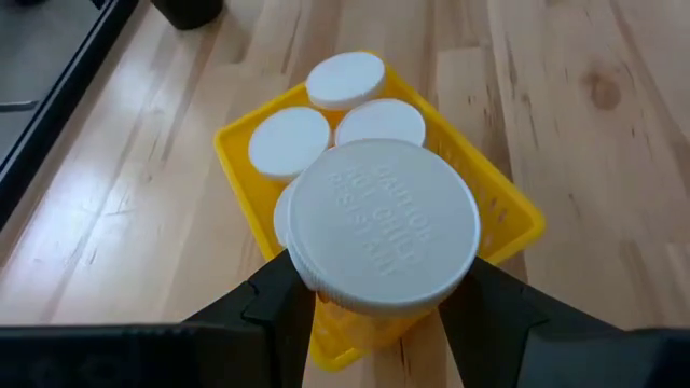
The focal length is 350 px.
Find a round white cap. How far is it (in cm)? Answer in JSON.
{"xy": [291, 138], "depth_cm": 18.5}
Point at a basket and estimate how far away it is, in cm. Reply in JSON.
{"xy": [511, 217], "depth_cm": 15.1}
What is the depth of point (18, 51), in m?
2.229
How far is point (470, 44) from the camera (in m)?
0.285
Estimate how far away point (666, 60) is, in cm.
24.0
